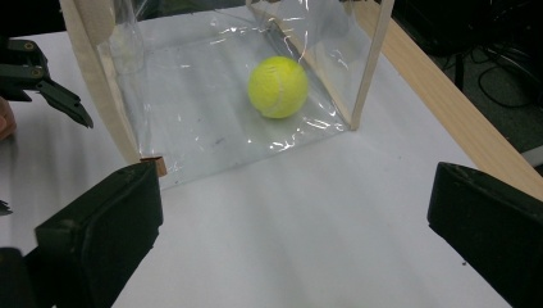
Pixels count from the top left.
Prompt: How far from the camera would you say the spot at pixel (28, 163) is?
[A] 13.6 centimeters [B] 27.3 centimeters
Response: B

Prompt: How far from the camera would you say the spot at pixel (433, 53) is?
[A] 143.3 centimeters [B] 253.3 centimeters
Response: A

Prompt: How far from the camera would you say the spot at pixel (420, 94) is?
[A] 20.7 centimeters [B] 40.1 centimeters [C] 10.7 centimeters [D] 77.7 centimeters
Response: B

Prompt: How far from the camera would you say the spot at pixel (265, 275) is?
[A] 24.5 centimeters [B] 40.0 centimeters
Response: A

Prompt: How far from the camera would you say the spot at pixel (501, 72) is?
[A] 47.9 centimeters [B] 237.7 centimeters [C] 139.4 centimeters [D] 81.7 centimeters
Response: C

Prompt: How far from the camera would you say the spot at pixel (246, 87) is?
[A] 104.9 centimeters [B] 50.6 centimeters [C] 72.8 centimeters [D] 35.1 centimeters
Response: D

